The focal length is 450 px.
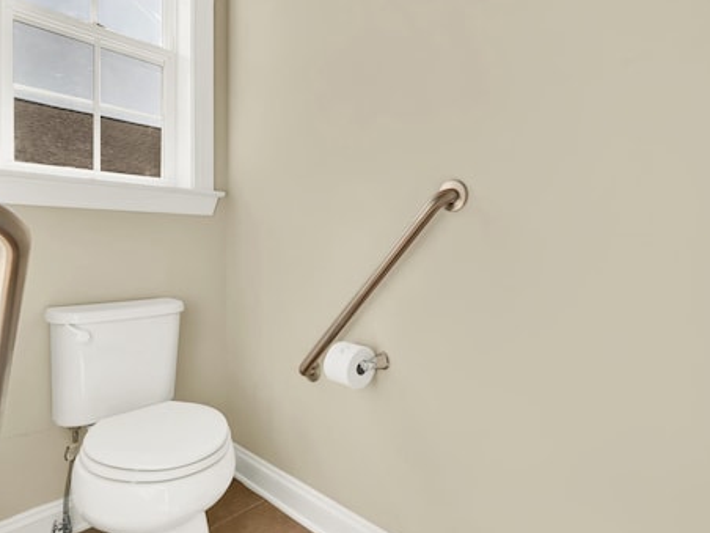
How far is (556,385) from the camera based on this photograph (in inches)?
39.3

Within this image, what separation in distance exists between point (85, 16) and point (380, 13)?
42.9 inches

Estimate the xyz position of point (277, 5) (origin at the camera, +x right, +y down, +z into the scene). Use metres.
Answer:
(-0.28, -0.97, 1.65)

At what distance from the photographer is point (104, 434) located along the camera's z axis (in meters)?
1.27

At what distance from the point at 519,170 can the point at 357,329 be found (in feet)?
2.26

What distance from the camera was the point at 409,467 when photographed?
130 centimetres

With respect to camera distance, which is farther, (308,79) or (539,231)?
(308,79)

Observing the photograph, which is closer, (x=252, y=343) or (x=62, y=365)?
(x=62, y=365)

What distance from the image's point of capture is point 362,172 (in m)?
1.39

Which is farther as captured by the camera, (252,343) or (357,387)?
(252,343)

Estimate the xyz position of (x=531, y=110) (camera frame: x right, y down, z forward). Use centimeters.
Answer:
(42, -37, 101)

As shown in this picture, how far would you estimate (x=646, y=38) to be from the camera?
835 mm

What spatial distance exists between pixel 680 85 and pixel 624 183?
0.69ft

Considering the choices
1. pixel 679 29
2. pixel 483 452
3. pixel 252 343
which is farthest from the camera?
pixel 252 343

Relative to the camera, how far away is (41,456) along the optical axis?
1585mm

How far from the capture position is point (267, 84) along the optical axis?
1.71m

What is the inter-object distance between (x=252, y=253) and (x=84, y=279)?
1.80ft

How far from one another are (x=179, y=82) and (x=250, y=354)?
113 centimetres

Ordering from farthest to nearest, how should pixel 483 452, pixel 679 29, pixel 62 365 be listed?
1. pixel 62 365
2. pixel 483 452
3. pixel 679 29

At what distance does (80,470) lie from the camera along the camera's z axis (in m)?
1.20

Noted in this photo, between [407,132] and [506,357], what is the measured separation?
673 millimetres

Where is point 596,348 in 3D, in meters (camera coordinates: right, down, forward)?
(0.53, 0.18, 0.94)

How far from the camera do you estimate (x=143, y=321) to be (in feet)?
5.21
